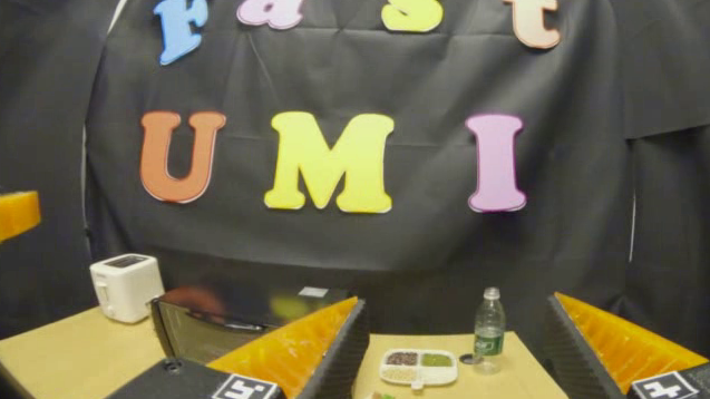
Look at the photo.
| distance between the white divided condiment tray at pixel (x=418, y=366) and the spot at pixel (x=554, y=149) | 30.6 inches |
| the white divided condiment tray at pixel (x=418, y=366) range from camera | 26.9 inches |
| measured distance the spot at pixel (x=684, y=45) to the spot at pixel (x=527, y=242) | 30.9 inches |
| the spot at pixel (x=184, y=194) z distance from camera | 38.8 inches |
| distance camera to the spot at pixel (x=684, y=45) | 21.2 inches |
| camera range to the spot at pixel (x=554, y=149) | 36.5 inches |
